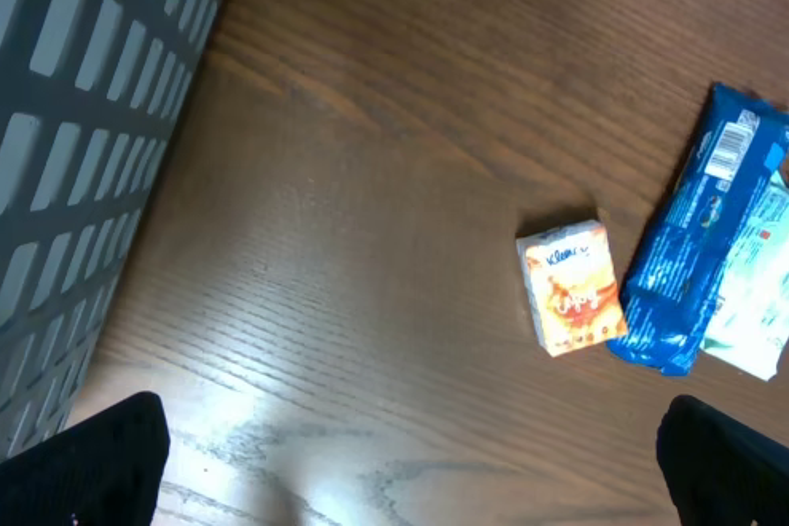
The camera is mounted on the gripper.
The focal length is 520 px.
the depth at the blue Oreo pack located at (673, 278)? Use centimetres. It's roughly 32.9 cm from the lens.
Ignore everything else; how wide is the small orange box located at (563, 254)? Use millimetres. Maybe 56 mm.
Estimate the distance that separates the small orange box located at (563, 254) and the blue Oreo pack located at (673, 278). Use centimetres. Estimated: 7.9 cm.
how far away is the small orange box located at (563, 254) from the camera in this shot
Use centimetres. Approximately 31.2 cm.
